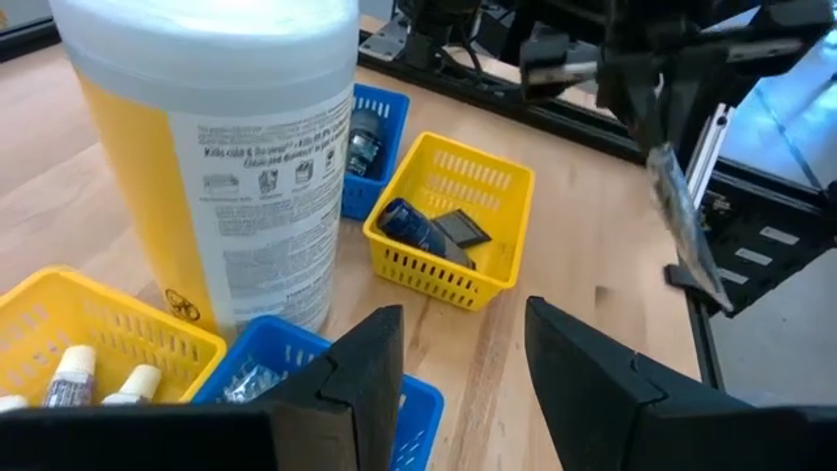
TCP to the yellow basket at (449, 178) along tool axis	31 cm.
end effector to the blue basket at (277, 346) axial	11 cm.
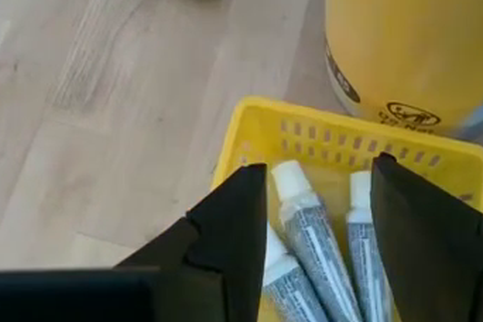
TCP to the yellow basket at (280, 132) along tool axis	10 cm.
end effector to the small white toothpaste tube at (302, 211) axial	9 cm.
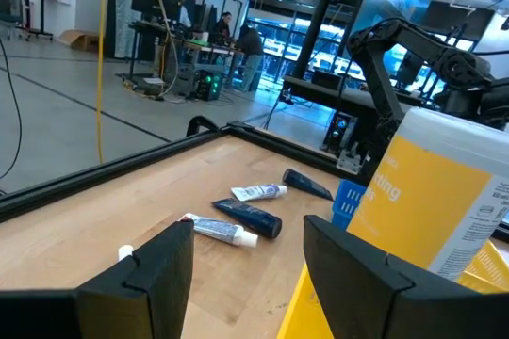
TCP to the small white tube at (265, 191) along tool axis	37 cm.
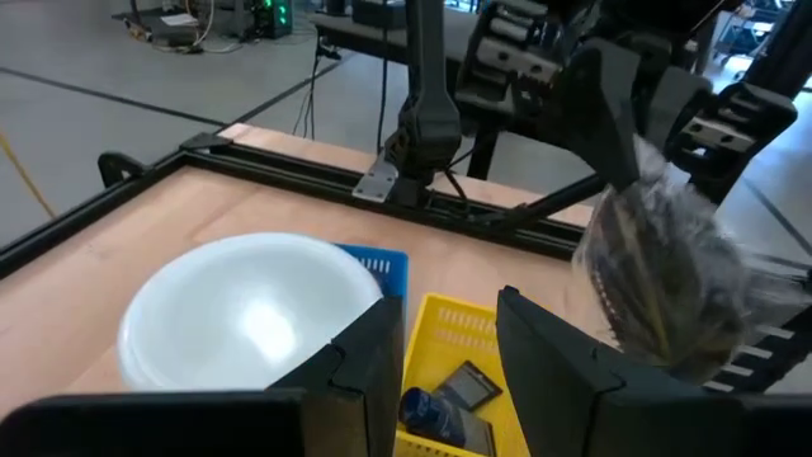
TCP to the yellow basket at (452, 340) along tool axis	26 cm.
